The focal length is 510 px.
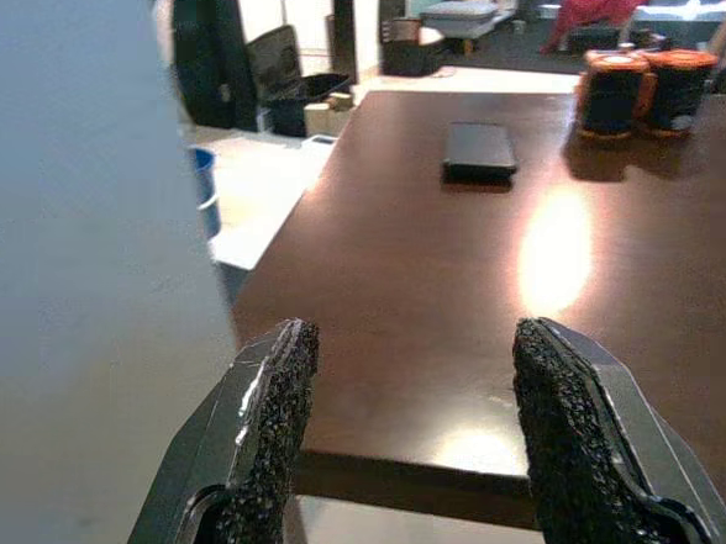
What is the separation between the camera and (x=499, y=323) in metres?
0.328

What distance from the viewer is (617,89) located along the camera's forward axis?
562 mm

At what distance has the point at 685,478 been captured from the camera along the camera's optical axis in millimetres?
66

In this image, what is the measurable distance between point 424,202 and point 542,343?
0.383m

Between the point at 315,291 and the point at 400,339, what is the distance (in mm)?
79

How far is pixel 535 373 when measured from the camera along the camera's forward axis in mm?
98

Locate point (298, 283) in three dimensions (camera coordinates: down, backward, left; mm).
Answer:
(9, -376, 48)

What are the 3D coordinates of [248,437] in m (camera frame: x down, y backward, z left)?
(0.024, -0.074, 0.017)

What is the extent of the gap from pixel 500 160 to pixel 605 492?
474 mm

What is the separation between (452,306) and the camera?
34.6cm

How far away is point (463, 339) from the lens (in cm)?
31.7

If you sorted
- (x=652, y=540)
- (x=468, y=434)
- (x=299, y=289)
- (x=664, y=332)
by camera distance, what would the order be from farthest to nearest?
(x=299, y=289), (x=664, y=332), (x=468, y=434), (x=652, y=540)

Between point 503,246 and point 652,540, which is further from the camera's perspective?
point 503,246

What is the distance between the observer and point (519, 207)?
460 millimetres

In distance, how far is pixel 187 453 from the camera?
2.83 inches

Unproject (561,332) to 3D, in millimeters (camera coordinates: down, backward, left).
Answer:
(12, -99, -38)

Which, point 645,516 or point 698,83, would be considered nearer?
point 645,516

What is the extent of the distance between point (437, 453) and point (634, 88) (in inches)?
19.63

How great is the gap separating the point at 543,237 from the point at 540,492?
1.140 ft

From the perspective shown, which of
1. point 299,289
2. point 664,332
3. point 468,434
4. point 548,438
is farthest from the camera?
point 299,289

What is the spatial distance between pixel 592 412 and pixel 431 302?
0.893ft

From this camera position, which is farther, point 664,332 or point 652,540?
point 664,332

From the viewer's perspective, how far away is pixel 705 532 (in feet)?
0.200
